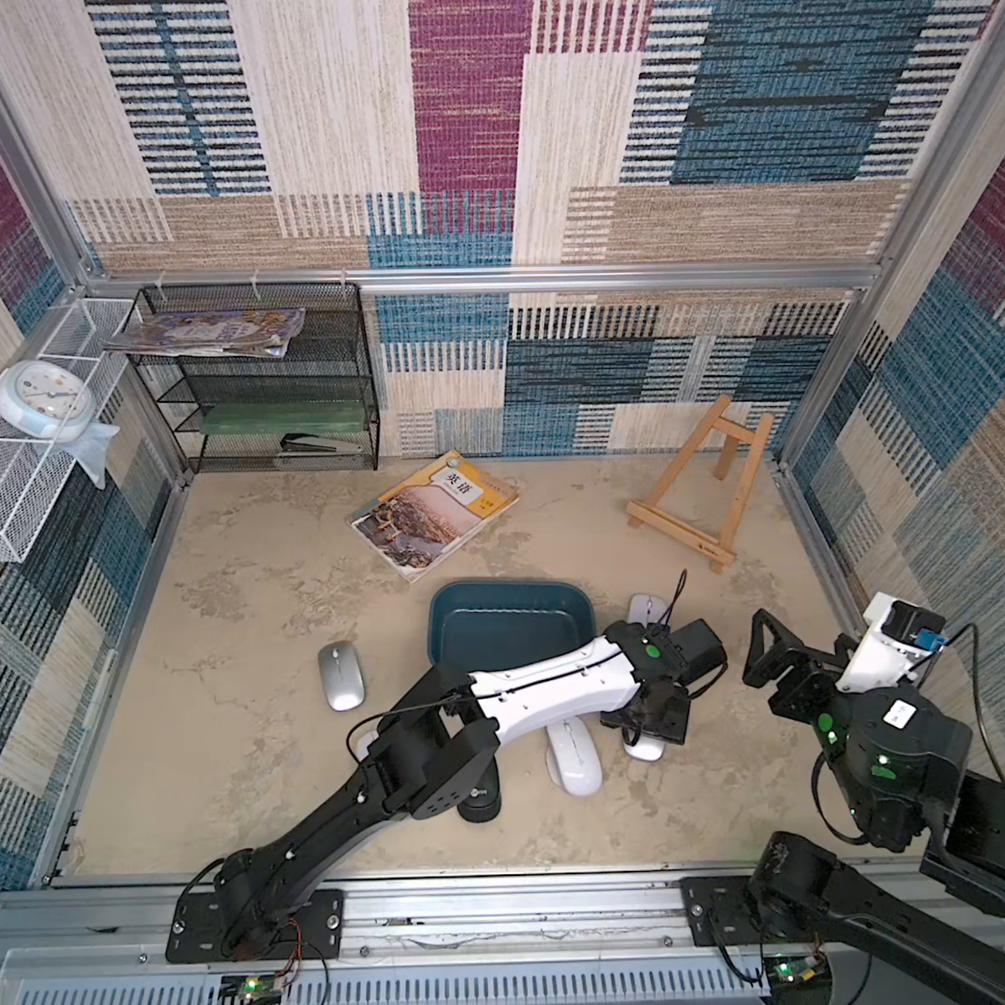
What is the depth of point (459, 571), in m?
1.075
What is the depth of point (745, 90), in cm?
77.9
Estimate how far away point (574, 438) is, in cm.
123.6
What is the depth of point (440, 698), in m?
0.569
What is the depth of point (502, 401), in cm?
116.0
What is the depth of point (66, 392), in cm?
78.3
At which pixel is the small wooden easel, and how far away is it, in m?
(666, 524), 1.065 m
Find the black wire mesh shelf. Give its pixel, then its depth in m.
(311, 406), 1.138 m
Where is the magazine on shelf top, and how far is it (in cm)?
(261, 331), 88.7 cm
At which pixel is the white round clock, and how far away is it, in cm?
(53, 401), 76.6 cm
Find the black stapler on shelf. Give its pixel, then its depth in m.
(292, 441), 1.115 m
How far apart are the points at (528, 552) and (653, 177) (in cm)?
58.8
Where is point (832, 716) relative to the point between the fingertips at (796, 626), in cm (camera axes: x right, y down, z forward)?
-2.5, 5.9, -10.6
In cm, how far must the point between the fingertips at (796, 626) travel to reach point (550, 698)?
26.8
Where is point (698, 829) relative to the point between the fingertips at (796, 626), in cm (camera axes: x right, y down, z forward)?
-3.7, 28.8, 16.7
